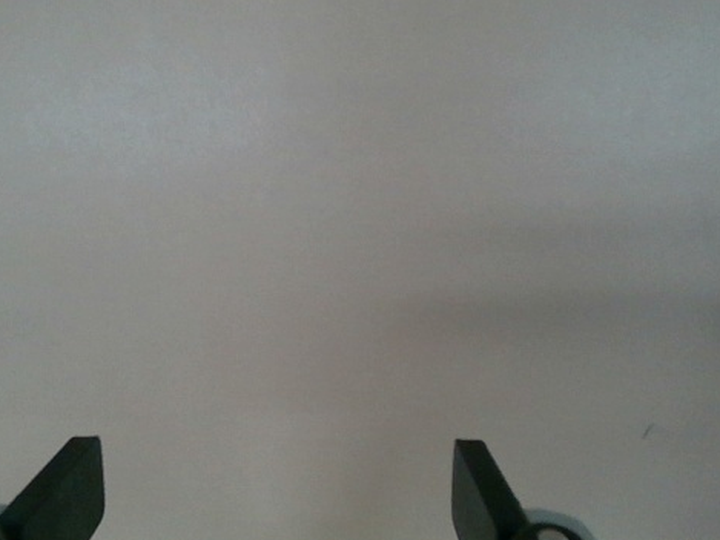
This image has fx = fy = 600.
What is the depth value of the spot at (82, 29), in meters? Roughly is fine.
0.59 m

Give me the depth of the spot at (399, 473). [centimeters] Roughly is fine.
69 cm

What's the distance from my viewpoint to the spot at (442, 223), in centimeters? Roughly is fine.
64 cm

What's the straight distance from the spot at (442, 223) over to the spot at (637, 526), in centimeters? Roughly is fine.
42 cm

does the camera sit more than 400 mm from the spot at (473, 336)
yep

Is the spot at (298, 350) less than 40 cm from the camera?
nope

